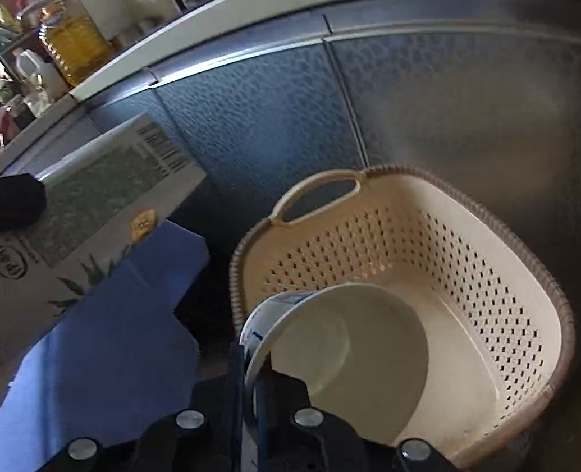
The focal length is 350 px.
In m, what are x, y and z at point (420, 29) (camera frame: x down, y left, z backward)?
(-0.190, -0.124, -0.259)

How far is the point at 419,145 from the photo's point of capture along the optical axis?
0.360m

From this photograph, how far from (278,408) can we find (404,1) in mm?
323

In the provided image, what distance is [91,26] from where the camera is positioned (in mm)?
836

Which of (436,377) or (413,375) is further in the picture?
(436,377)

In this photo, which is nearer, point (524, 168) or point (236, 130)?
point (524, 168)

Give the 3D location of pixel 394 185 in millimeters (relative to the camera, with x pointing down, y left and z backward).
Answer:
(-56, -115, -362)

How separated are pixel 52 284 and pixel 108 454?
5.3 cm

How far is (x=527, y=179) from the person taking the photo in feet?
0.968

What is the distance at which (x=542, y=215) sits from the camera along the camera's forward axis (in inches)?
12.08

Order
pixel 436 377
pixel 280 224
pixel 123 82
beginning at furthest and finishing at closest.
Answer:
pixel 123 82 > pixel 280 224 > pixel 436 377

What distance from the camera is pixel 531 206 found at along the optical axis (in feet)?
1.019

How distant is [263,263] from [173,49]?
34.8 cm

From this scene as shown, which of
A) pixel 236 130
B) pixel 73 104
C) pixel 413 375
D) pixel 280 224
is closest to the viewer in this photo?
pixel 413 375

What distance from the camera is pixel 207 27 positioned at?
37.3cm

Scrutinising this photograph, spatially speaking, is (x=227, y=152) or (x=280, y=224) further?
(x=227, y=152)

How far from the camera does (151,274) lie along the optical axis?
48.9 centimetres

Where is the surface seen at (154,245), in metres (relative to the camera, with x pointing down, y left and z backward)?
(0.013, 0.207, -0.496)

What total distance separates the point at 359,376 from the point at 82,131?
0.951 m

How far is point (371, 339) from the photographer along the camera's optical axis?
0.435ft

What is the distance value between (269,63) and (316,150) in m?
0.137

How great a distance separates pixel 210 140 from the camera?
0.592m

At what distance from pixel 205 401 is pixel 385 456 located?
5.1 cm
